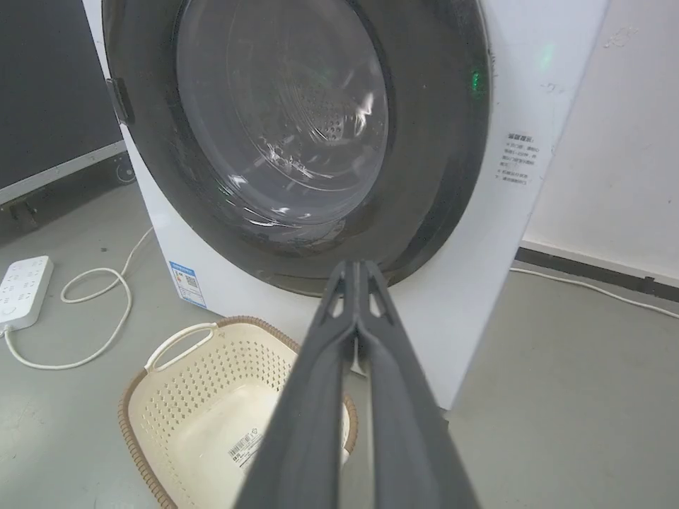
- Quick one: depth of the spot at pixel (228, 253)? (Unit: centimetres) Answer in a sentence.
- The depth is 54.2 cm.
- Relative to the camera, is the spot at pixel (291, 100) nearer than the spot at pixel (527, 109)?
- Nope
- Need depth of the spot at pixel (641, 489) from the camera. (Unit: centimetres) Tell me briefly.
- Around 50.9 cm.
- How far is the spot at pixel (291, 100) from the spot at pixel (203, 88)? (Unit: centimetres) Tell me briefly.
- Straight line: 13.7 cm.
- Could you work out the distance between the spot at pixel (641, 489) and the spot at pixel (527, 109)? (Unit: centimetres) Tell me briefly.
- About 62.6 cm apart.
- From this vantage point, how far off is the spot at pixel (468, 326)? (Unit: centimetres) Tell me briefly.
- Looks like 46.0 cm.
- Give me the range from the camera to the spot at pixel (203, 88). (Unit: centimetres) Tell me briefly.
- Around 47.3 cm.
